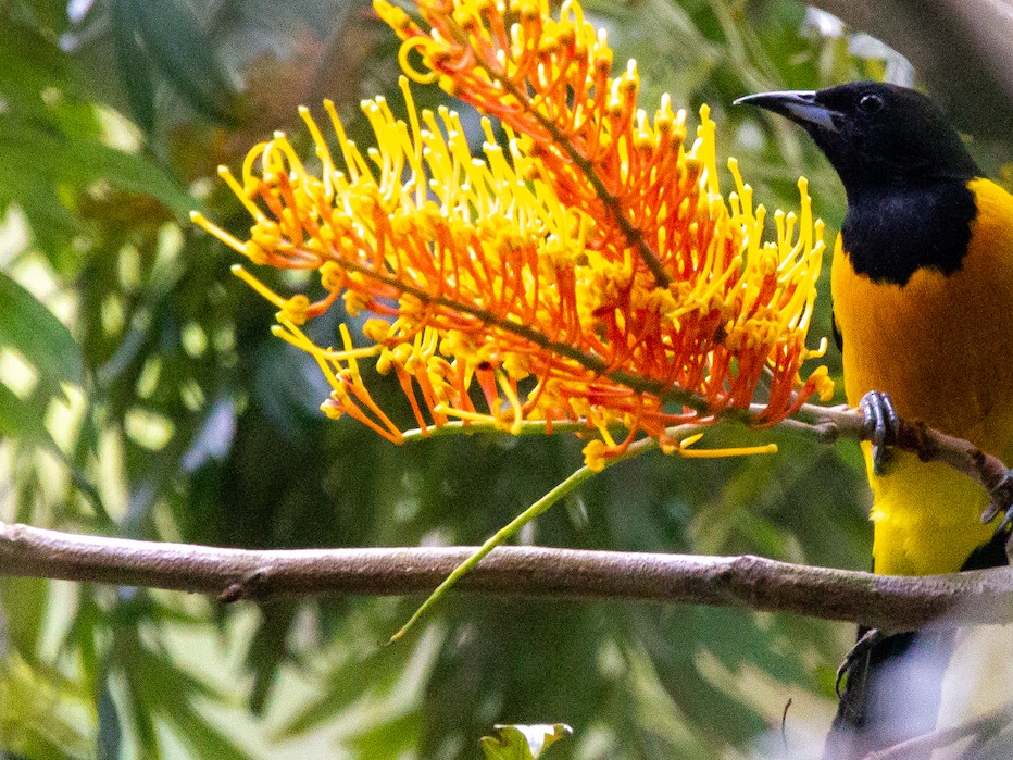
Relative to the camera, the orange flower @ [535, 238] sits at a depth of 47.2 centimetres.
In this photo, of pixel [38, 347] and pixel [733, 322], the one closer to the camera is pixel [733, 322].
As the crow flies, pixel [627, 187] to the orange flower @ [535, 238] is 2.4 centimetres.
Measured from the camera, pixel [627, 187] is 47.5 centimetres away.
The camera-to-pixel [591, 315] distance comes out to 47.3 centimetres.
